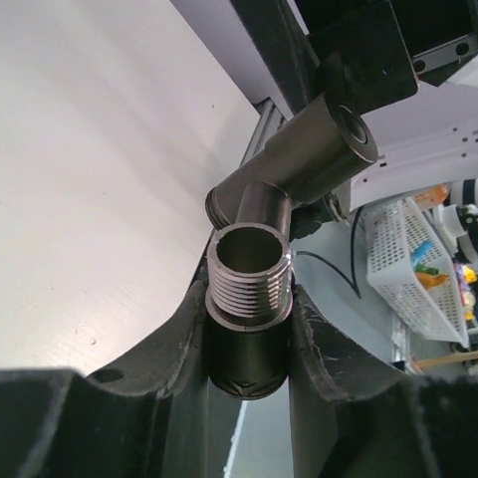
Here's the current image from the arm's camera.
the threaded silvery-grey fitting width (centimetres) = 2.0
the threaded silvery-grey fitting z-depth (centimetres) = 10.9
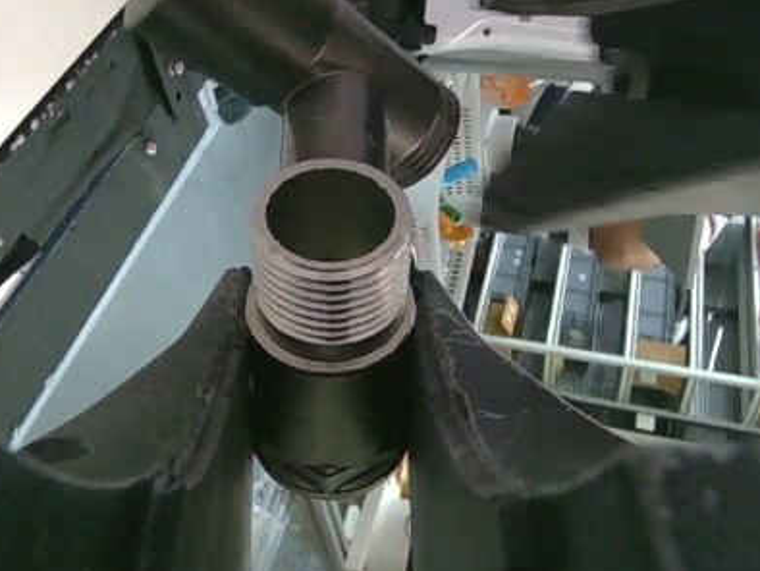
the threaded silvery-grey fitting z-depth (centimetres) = 11.2
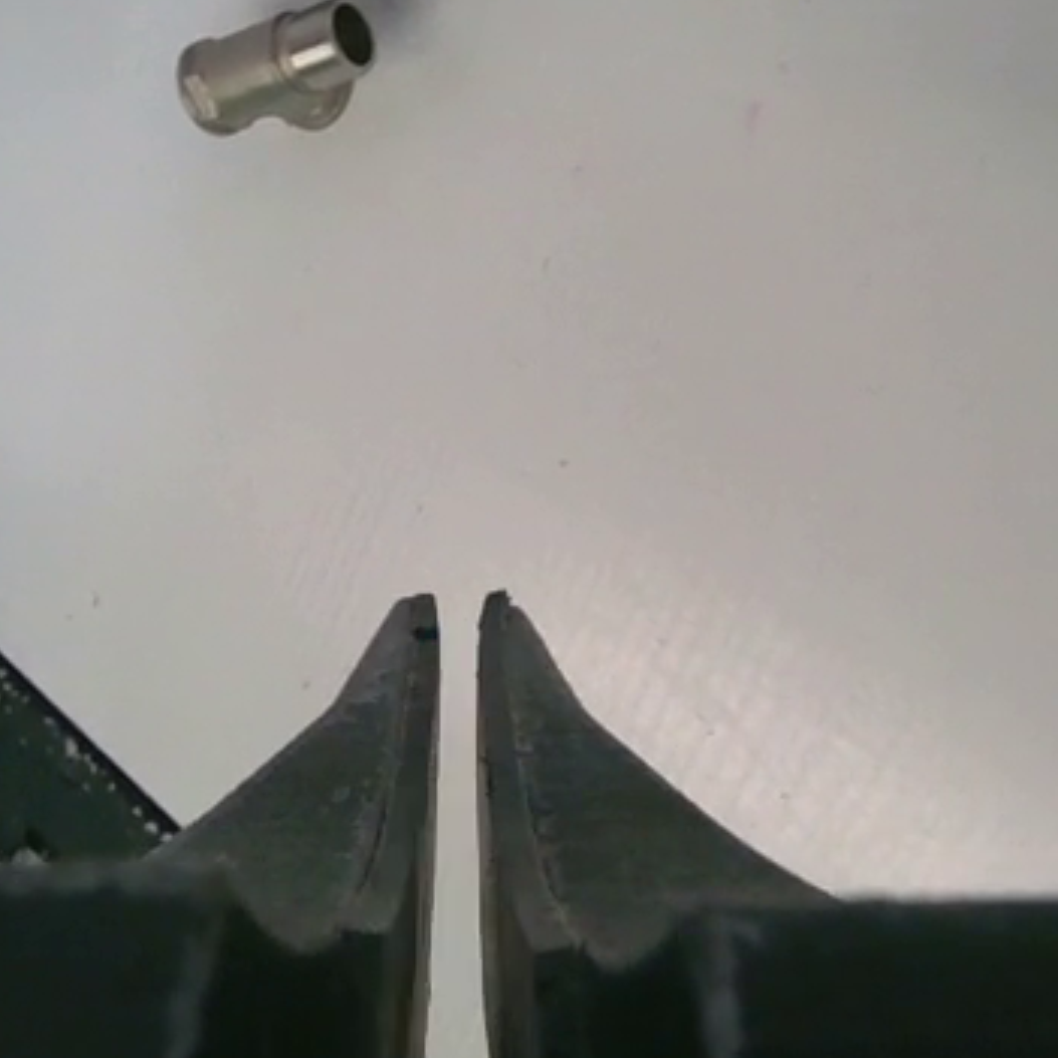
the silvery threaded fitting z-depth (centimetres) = 32.6
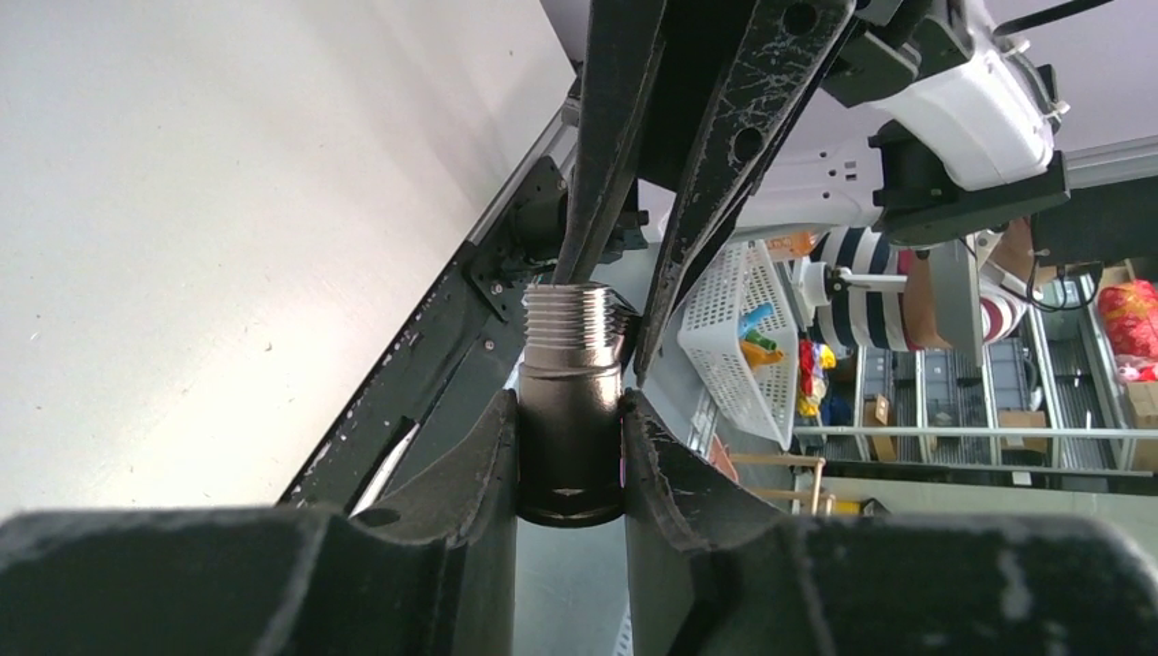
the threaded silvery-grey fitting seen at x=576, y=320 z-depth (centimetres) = 12.1
